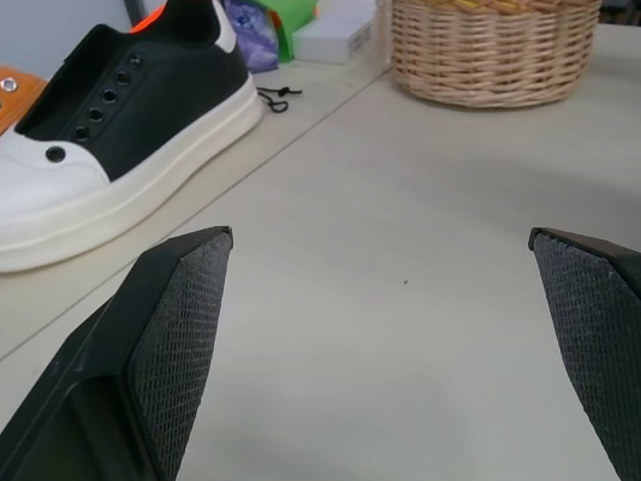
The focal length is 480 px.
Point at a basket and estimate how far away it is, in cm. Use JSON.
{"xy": [514, 48], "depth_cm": 40.7}
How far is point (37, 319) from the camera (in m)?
0.266
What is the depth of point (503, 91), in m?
0.428
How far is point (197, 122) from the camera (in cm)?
36.2
